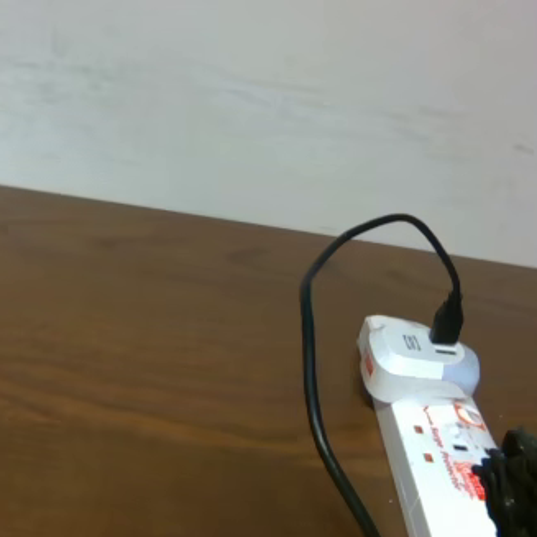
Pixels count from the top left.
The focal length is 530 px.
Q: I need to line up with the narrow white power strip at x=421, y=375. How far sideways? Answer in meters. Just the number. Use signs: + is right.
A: 0.132
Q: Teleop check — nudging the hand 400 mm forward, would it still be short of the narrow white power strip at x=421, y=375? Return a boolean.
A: false
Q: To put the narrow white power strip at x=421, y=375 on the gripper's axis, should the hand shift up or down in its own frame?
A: down
